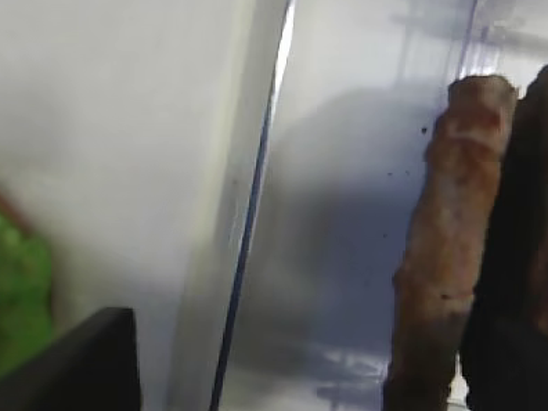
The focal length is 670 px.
Please tell me the depth of point [532, 353] as seen from the camera. (in m) Digits only.
Answer: 0.099
Is point [374, 163] more remote from the camera than point [489, 312]? Answer yes or no.
Answer: yes
Work out how far point [231, 20] is from the camera's viewpoint. (in m) Digits only.
Answer: 0.215
camera to point [292, 47] distance pls
(in m) Digits only.
Answer: 0.215
Please tell me the depth of point [89, 4] as seen from the camera. (in m) Digits only.
Answer: 0.220
Say the depth of point [260, 234]. (in m) Digits only.
Answer: 0.222
